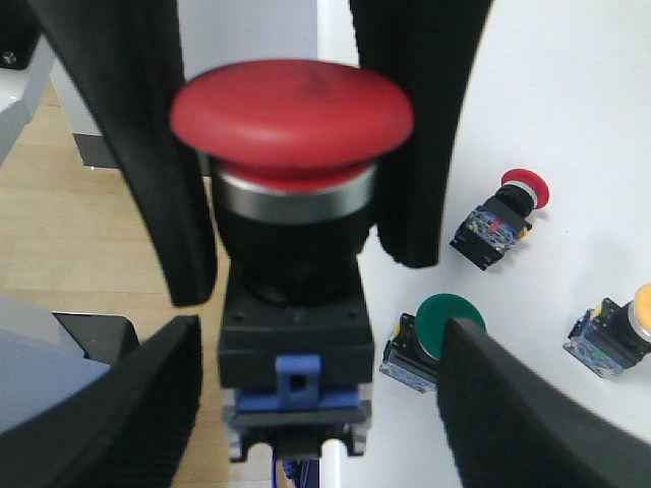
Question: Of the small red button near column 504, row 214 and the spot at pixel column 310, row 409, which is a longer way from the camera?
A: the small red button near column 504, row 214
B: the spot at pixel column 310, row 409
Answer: A

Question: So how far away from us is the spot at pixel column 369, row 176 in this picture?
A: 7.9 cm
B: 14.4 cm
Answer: A

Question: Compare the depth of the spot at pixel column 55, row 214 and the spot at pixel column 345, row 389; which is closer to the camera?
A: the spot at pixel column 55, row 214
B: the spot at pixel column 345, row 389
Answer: B

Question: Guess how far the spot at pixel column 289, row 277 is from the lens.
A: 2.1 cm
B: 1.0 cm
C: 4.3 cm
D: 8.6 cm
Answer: D

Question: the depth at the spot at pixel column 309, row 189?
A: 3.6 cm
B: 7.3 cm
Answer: B

